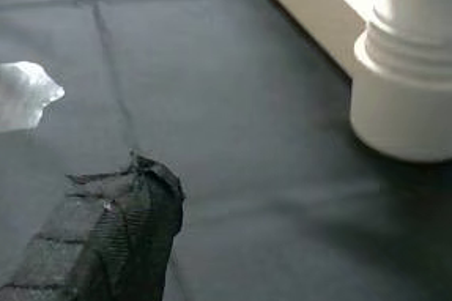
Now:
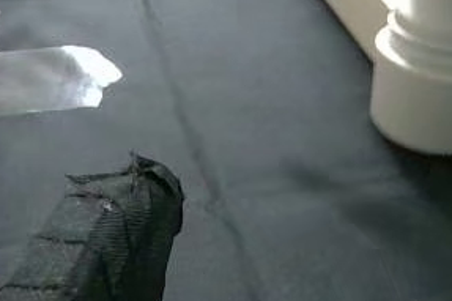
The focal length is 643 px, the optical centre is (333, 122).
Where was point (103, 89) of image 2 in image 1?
[43, 108]
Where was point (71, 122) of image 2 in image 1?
[7, 146]
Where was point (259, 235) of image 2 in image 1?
[200, 266]
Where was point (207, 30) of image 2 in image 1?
[159, 42]
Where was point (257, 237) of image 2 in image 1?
[198, 268]
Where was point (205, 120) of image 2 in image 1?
[151, 140]
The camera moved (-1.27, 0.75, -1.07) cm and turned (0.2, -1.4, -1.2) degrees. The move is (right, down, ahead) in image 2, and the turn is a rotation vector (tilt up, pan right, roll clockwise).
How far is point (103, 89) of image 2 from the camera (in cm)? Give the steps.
In image 1: (43, 108)
Lens distortion: small
With the camera's turn undone = (43, 108) rotated by (-0.2, 1.4, 1.2) degrees = (62, 105)
Parallax in x = 62 - 103 = -41 px
Pixels from centre = 62 - 333 = -271 px
Depth = (focal length * move right - pixels from centre * move ahead) / parallax = (643 * (-1.27) - (-271) * (-1.07)) / (-41) = (-816.61 - 289.97) / (-41) = -1106.58 / (-41) = 27.0 cm
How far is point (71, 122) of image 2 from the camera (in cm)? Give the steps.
In image 1: (7, 146)
Lens distortion: small
With the camera's turn undone = (7, 146) rotated by (-0.2, 1.4, 1.2) degrees = (26, 141)
Parallax in x = 26 - 71 = -45 px
Pixels from centre = 26 - 333 = -307 px
Depth = (focal length * move right - pixels from centre * move ahead) / parallax = (643 * (-1.27) - (-307) * (-1.07)) / (-45) = (-816.61 - 328.49) / (-45) = -1145.1 / (-45) = 25.4 cm
